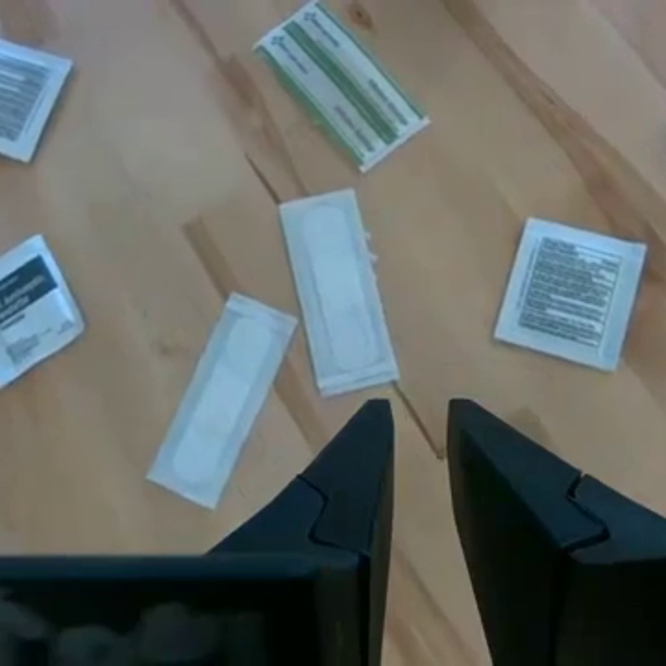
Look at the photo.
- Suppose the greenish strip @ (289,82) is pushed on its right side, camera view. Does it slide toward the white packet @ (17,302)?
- yes
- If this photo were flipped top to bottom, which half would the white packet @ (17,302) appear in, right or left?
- left
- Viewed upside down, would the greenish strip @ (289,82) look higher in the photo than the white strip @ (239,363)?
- no
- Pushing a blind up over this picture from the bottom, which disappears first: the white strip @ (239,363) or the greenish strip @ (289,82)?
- the white strip
